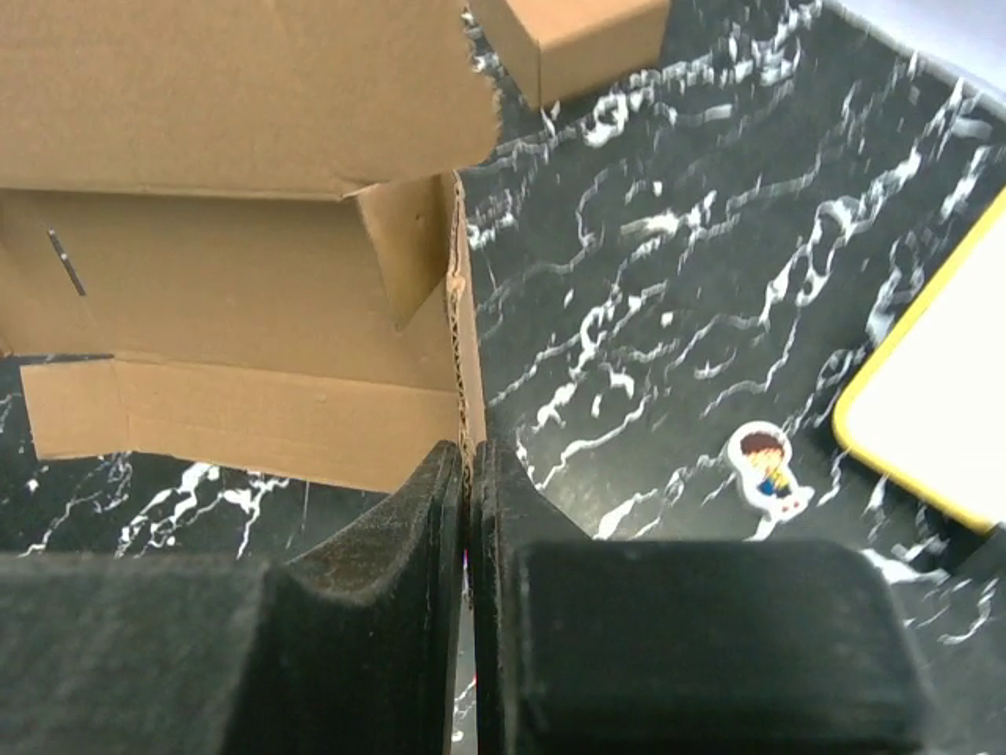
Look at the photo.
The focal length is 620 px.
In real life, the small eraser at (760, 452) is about 5.2 cm long.
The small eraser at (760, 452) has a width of 2.9 cm.
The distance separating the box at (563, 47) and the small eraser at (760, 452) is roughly 26.6 cm.
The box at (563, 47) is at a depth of 37.7 cm.
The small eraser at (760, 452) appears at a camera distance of 32.1 cm.
